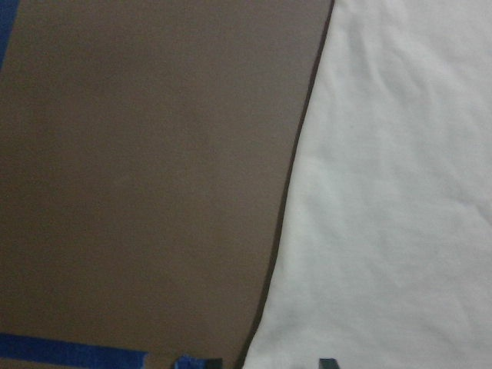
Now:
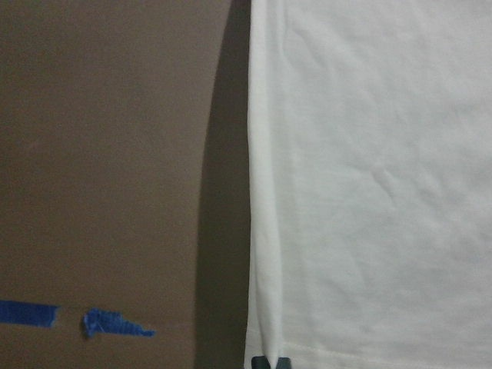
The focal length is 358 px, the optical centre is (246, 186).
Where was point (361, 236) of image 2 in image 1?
[467, 277]
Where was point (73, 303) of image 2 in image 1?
[162, 349]
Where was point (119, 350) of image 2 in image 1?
out of view
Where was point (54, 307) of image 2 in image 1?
[142, 353]
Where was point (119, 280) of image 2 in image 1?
[209, 324]
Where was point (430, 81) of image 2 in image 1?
out of view
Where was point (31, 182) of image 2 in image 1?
[119, 218]
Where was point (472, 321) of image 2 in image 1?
out of view
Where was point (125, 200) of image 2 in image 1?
[216, 237]
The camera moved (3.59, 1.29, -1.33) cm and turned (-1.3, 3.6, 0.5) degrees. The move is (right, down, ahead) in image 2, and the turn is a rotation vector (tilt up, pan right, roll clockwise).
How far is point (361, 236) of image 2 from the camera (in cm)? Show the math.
In image 1: (467, 277)
Lens distortion: small
Corrected for the turn = (467, 277) rotated by (1.3, -3.6, -0.5) degrees = (437, 264)
Shift in x = 437 − 361 = 76 px
Pixels from centre = 437 − 246 = 191 px
Depth = (focal length × move right − pixels from centre × move ahead) ÷ shift = (358 × 3.59 − 191 × (-1.33)) ÷ 76 = (1285.22 − (-254.03)) ÷ 76 = 1539.25 ÷ 76 = 20.3 cm
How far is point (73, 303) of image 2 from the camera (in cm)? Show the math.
In image 1: (162, 349)
Lens distortion: small
Corrected for the turn = (162, 349) rotated by (1.3, -3.6, -0.5) degrees = (140, 343)
Shift in x = 140 − 73 = 67 px
Pixels from centre = 140 − 246 = -106 px
Depth = (focal length × move right − pixels from centre × move ahead) ÷ shift = (358 × 3.59 − (-106) × (-1.33)) ÷ 67 = (1285.22 − 140.98) ÷ 67 = 1144.24 ÷ 67 = 17.1 cm
